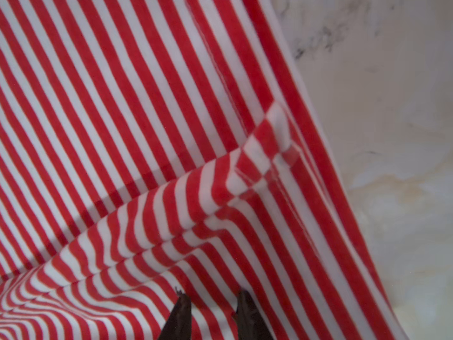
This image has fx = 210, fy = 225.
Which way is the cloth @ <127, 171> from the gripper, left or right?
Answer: left
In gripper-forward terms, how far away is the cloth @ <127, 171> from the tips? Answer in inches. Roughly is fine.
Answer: 1
